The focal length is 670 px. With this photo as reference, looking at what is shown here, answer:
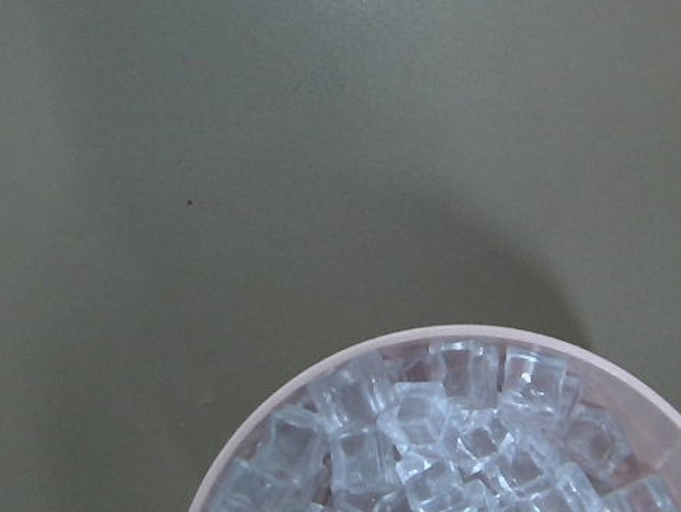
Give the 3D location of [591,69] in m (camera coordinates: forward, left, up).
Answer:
(0.316, -0.118, 0.088)

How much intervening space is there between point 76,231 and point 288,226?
10.2 centimetres

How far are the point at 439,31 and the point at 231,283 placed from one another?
0.15 meters

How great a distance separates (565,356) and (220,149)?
0.602 feet

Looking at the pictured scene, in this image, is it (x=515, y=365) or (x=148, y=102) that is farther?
(x=148, y=102)

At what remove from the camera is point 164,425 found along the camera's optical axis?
1.069ft

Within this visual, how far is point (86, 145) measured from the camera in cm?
32.4

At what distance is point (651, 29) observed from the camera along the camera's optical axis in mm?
315

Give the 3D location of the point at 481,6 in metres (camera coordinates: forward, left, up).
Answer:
(0.317, -0.067, 0.118)

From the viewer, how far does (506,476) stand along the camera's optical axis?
0.26 metres

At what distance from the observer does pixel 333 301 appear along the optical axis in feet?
1.06

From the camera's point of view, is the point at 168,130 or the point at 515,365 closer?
the point at 515,365

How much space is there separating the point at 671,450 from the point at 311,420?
0.13 metres

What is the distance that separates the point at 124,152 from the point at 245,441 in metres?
0.16

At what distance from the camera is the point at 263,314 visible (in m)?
0.32

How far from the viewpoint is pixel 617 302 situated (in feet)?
1.05

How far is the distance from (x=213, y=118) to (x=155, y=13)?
0.187ft

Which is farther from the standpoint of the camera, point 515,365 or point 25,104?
point 25,104

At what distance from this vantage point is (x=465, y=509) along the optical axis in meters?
0.26

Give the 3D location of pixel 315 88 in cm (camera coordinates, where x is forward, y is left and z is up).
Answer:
(32.0, 1.2, 8.0)

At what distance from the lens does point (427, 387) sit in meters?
0.25
